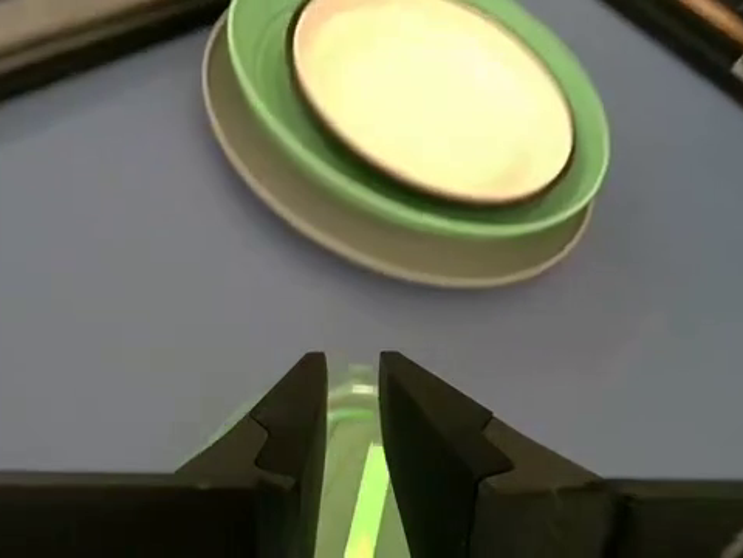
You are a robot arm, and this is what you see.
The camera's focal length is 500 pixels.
Prompt: What lateral correction lines the TCP up with the grey plate near 424,259 in m?
Response: 0.053 meters to the right.

Prompt: Still short of the grey plate near 424,259 after the jaws advance 0.24 meters straight ahead? (Y/N)
Response: N.

Prompt: How big is the sideways gap from the hand to the nearer-to-stack green translucent plate near 352,464, and which way in m?
Response: Roughly 0.011 meters to the right.

Prompt: How far is the nearer-to-stack green translucent plate near 352,464 beyond where the jaws currently end, along the gripper axis in m?
Response: I'd say 0.080 meters.

